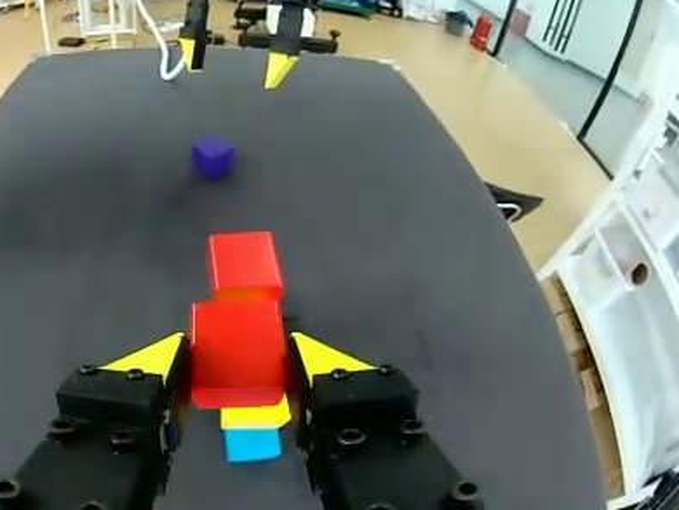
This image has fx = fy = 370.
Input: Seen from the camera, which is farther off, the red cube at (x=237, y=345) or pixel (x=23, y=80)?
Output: Pixel (x=23, y=80).
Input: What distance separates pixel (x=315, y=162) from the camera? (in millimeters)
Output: 398 mm.
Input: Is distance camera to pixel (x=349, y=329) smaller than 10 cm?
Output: No.
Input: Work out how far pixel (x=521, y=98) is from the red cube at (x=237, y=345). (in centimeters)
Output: 368.9 cm.
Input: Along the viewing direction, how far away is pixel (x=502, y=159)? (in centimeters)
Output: 211.6 cm.
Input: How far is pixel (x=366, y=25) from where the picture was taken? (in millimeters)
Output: 3176 mm.
